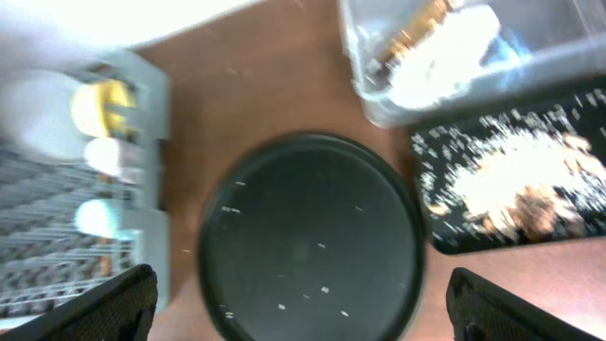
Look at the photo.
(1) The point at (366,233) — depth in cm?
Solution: 44.5 centimeters.
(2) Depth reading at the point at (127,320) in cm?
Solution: 8.1 centimeters.
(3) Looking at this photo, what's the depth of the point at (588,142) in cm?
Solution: 38.0 centimeters.
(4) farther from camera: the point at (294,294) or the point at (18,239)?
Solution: The point at (18,239).
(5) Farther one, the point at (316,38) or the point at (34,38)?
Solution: The point at (34,38).
